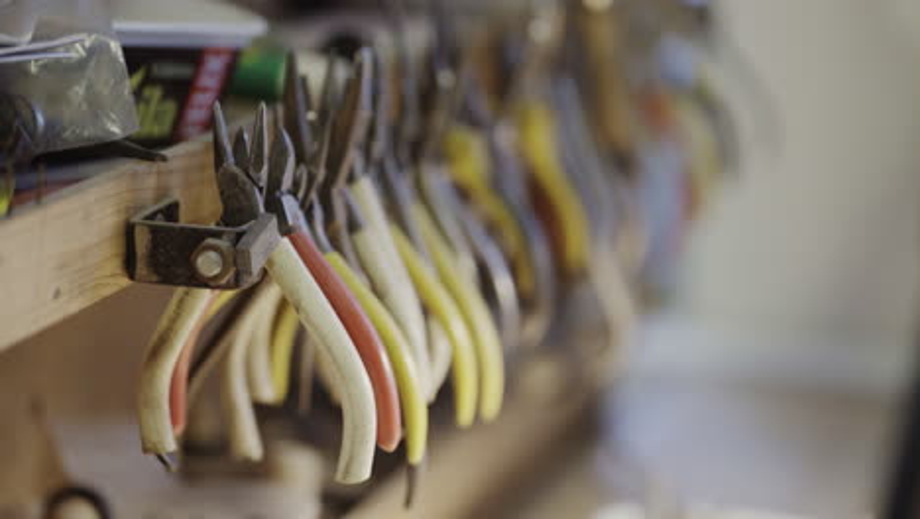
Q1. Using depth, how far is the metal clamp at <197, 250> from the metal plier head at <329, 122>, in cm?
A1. 10.1 cm.

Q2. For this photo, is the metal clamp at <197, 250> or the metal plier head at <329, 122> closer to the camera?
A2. The metal clamp.

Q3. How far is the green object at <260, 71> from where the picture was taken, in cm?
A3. 65.8 cm.

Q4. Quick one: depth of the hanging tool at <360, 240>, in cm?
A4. 59.6 cm.

